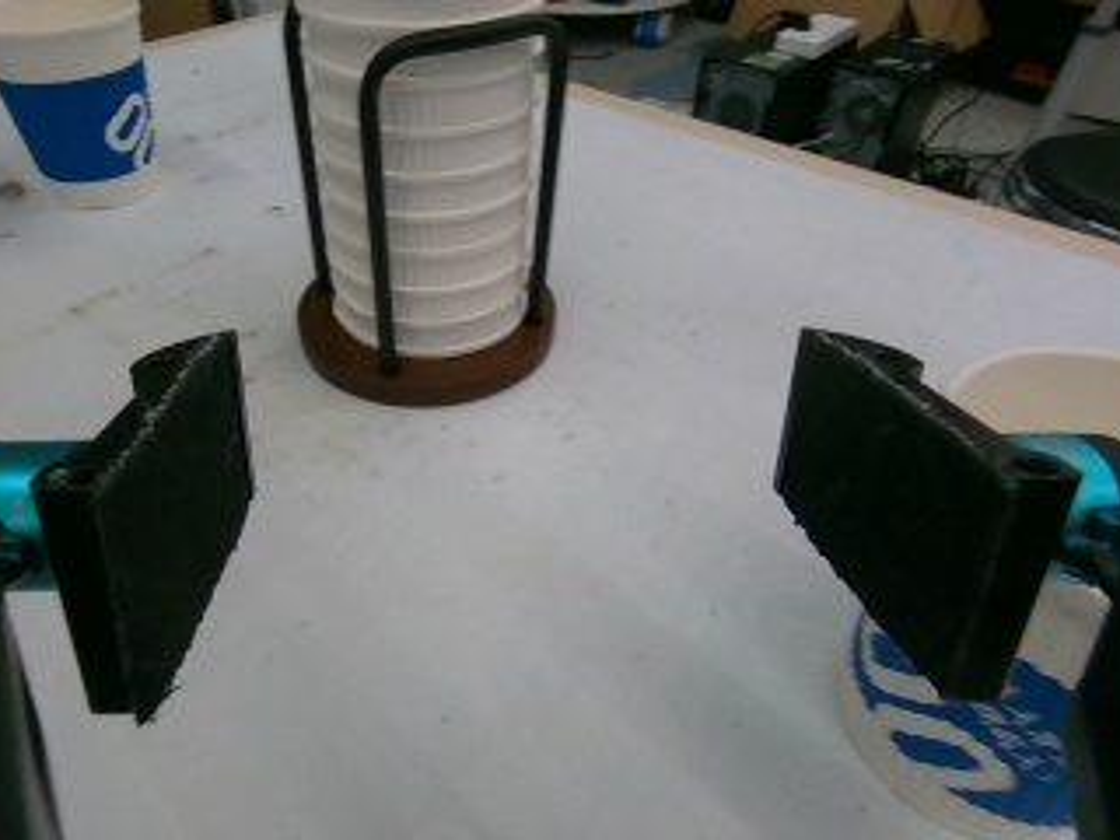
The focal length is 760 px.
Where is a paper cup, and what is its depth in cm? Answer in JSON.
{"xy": [54, 43], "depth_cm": 34.0}
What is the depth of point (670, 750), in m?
0.188
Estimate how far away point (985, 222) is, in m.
0.390
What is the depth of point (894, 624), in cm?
8.7
